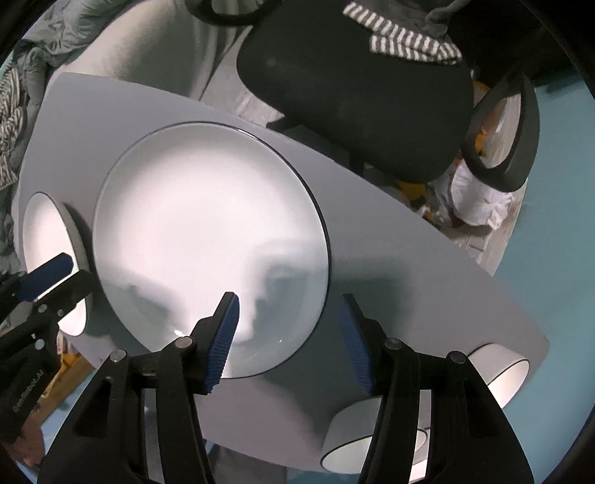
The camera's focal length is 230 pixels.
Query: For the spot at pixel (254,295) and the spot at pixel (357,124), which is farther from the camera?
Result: the spot at pixel (357,124)
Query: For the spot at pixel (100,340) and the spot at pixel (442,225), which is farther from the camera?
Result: the spot at pixel (442,225)
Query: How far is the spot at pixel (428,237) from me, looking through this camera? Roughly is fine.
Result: 160 millimeters
